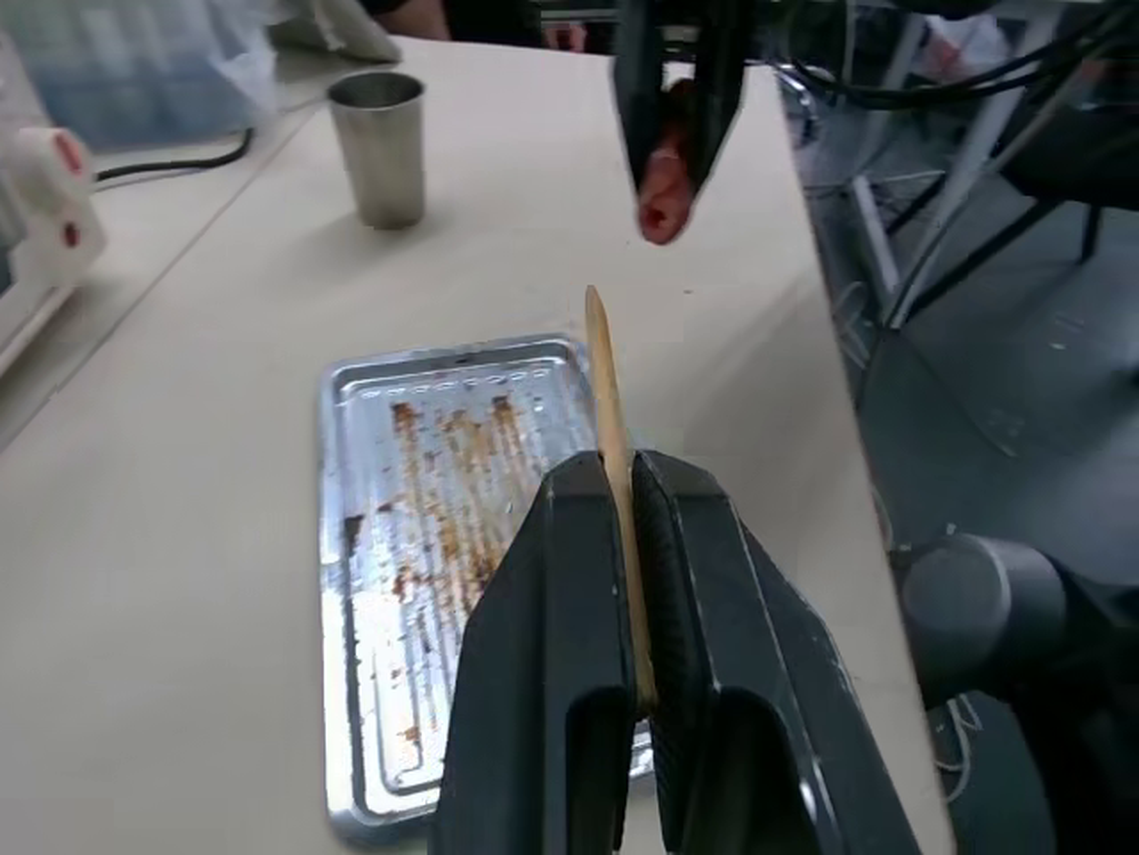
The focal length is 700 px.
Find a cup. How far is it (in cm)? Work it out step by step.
Position in the image: (378, 146)
Endpoints: (375, 72), (375, 228)
Span in pixels = 228 − 72 = 156 px
Actual span ≈ 9.7 cm
Distance from the camera = focal length × actual span ÷ span in pixels = 700 × 9.7 ÷ 156 = 43.5 cm
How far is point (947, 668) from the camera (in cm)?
37.7
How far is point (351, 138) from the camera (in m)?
0.429
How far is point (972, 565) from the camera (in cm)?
38.9
